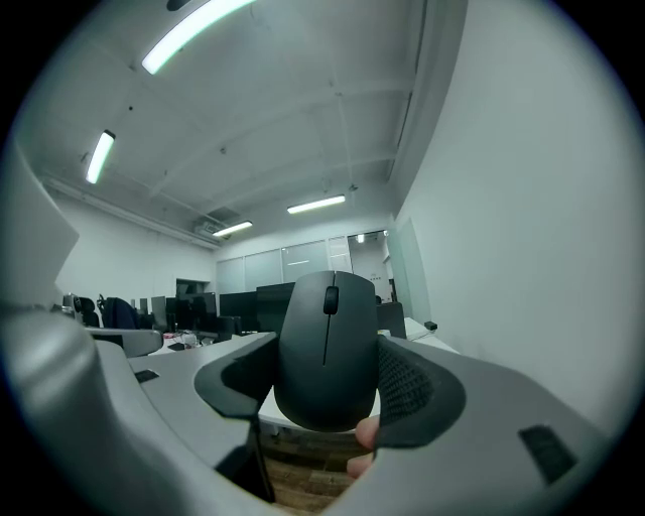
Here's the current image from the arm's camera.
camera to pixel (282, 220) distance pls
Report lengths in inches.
Roughly 181.3 inches from the viewpoint.

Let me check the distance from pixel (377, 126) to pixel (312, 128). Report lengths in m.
About 1.322 metres, straight-line.

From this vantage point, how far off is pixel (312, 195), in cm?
It's about 449.0 centimetres away.

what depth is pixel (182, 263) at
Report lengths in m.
Around 4.040 metres.

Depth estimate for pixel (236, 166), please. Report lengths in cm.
I'd say 292.6 centimetres.

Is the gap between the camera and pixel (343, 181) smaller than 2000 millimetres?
No.

